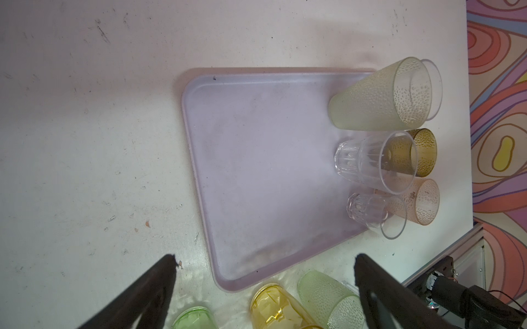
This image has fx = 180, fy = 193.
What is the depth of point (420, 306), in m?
0.06
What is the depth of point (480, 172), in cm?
56.2
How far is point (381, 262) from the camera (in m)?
0.39
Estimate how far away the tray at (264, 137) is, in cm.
25.1
